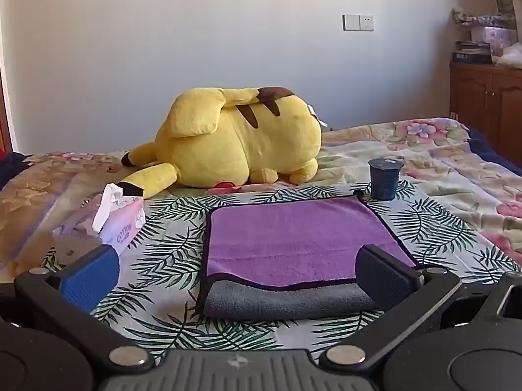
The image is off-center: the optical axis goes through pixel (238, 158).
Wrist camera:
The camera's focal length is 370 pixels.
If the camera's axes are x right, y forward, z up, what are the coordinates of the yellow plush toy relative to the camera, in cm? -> (-4.9, 76.2, 5.4)
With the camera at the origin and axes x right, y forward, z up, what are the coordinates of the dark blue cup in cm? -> (25.6, 61.2, -1.3)
